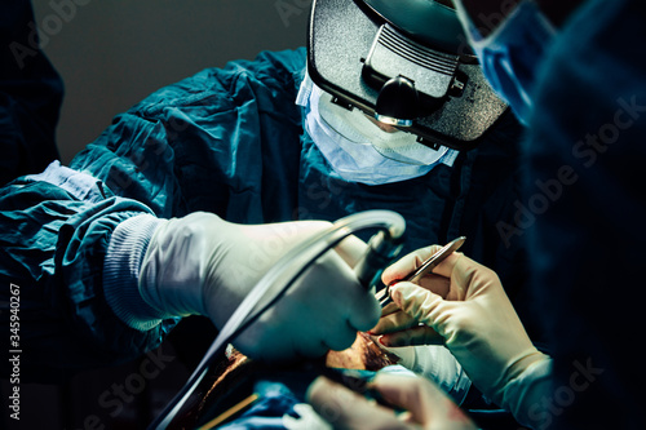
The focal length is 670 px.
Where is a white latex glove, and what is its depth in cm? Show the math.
Position in the image: (238, 265)
Edges: (147, 252), (377, 319)
Size in pixels = √((377 − 147)² + (319 − 252)²) = 240 px
Physical size ≈ 19.3 cm
Depth = focal length × physical size / size in pixels = 670 × 19.3 / 240 = 53.9 cm
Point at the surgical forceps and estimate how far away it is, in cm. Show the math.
Position in the image: (421, 269)
Edges: (377, 300), (465, 238)
Size in pixels = √((465 − 377)² + (300 − 238)²) = 108 px
Physical size ≈ 9.9 cm
Depth = focal length × physical size / size in pixels = 670 × 9.9 / 108 = 61.4 cm
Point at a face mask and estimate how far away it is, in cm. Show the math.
Position in the image: (364, 142)
Edges: (296, 102), (451, 164)
Size in pixels = √((451 − 296)² + (164 − 102)²) = 167 px
Physical size ≈ 17.1 cm
Depth = focal length × physical size / size in pixels = 670 × 17.1 / 167 = 68.6 cm
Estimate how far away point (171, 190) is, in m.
0.68
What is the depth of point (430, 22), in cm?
61.5
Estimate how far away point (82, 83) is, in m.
0.91
